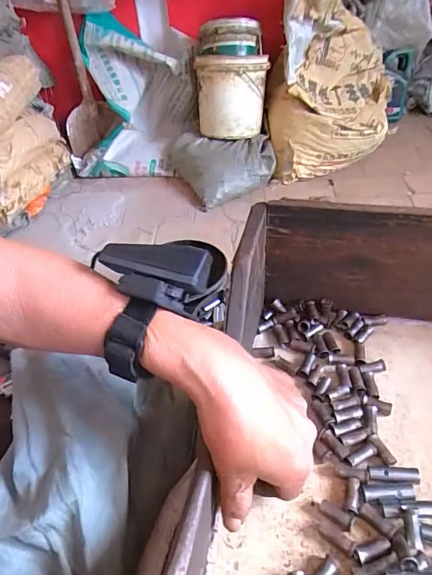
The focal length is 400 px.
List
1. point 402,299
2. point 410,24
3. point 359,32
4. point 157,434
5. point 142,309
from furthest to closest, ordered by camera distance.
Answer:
1. point 410,24
2. point 359,32
3. point 402,299
4. point 157,434
5. point 142,309

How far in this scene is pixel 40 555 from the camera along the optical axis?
28.8 cm

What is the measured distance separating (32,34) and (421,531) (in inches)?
69.40

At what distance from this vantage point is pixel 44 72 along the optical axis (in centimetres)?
150.6

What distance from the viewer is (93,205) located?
1.53 metres

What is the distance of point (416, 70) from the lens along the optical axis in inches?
81.16

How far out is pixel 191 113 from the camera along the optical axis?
1.73m

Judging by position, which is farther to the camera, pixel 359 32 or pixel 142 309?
pixel 359 32

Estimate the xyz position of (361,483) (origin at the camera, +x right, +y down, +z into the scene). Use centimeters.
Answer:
(11.2, 15.0, 31.6)

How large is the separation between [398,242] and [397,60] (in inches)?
81.90

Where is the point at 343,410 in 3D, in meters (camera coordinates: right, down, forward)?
(0.113, 0.108, 0.363)

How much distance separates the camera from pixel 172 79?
1573mm

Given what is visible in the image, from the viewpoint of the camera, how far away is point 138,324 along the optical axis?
25.2 cm

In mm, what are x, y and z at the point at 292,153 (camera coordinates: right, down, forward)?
(274, -487, 1453)

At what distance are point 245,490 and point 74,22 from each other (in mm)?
1564

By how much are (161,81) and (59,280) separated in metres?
1.59

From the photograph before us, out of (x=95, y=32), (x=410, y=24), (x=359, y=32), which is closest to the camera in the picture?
(x=95, y=32)

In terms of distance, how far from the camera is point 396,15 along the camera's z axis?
1947mm

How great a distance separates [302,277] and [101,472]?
0.867 ft

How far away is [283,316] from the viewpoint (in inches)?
17.31

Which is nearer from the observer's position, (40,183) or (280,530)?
(280,530)

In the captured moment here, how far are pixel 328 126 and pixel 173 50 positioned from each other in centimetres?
77.7
